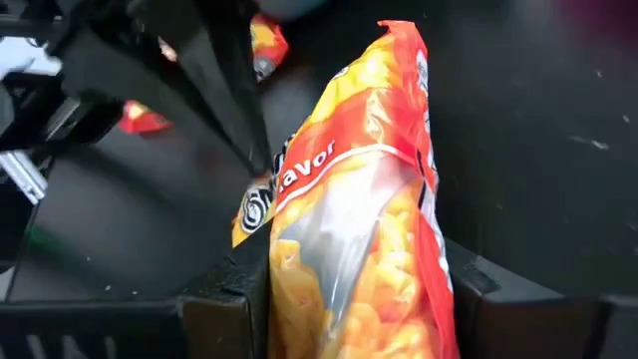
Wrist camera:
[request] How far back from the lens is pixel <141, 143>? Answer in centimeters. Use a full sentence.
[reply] Pixel <141, 143> appears at a camera distance of 33.5 cm.
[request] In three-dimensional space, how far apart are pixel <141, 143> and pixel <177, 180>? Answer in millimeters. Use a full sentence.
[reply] The direct distance between pixel <141, 143> and pixel <177, 180> works out to 112 mm.
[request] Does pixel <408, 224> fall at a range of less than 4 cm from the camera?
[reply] no
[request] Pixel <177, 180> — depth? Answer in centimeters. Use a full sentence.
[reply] The z-distance from the camera to pixel <177, 180> is 25.9 cm.
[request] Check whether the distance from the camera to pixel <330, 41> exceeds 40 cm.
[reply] no
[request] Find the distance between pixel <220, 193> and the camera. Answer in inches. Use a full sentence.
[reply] The estimated depth of pixel <220, 193> from the camera is 8.6 in.
